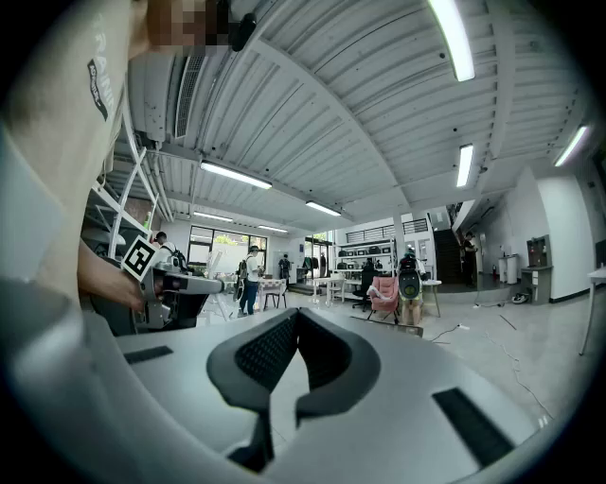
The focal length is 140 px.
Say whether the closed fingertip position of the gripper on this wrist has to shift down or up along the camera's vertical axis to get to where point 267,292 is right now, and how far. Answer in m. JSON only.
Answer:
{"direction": "down", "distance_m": 1.100}

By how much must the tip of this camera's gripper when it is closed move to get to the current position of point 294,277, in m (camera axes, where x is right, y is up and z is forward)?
(-0.344, -1.464, 5.594)

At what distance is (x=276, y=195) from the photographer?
3.512m

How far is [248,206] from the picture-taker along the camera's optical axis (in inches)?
163.13

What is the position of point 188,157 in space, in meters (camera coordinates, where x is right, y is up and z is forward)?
(-1.882, 1.375, 1.803)

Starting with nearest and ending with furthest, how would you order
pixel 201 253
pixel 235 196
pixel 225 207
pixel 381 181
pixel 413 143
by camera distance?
pixel 413 143 < pixel 381 181 < pixel 235 196 < pixel 225 207 < pixel 201 253

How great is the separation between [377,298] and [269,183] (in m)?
3.095

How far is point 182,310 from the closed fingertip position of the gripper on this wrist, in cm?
27.9

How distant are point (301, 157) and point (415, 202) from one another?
11.705ft

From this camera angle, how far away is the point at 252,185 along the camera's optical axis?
120.43 inches

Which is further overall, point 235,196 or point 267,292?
point 235,196

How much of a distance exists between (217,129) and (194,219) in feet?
14.779

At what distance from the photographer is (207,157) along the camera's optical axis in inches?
78.84

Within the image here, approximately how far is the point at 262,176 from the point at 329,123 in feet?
5.475

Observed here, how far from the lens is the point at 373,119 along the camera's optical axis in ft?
4.597

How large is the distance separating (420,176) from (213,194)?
4917 mm

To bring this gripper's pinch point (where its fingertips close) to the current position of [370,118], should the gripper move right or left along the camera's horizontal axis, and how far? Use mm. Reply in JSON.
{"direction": "right", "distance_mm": 875}

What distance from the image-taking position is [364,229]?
621.1 cm

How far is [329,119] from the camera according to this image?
1.495 m

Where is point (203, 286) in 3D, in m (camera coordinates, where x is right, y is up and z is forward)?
(-0.182, -0.085, 0.224)

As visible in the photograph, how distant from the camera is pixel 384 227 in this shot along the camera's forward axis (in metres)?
6.156

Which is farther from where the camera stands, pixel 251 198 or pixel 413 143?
pixel 251 198

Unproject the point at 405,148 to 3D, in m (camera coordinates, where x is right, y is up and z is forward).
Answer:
(1.655, 1.471, 1.774)

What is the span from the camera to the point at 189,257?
477.7cm

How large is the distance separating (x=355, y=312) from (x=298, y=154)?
3575mm

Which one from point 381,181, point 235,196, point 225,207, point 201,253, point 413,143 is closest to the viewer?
point 413,143

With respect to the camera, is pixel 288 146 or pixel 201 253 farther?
pixel 201 253
